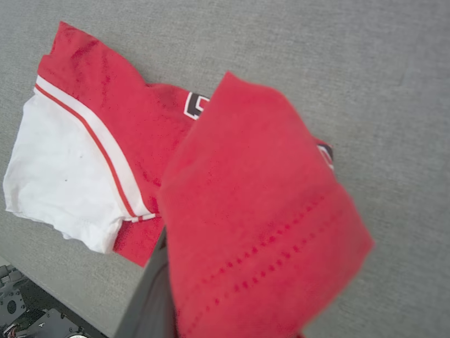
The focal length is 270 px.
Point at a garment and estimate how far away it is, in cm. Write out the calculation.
Position in the image: (105, 126)
Edge pixels: (58, 229), (132, 66)
Span in pixels = sqrt((132 - 58)**2 + (229 - 66)**2) = 179 px
Real span ~ 15.1 cm
Depth = focal length * real span / span in pixels = 270 * 15.1 / 179 = 22.8 cm
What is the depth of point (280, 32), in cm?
20.4
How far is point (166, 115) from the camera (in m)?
0.205
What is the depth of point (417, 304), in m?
0.153
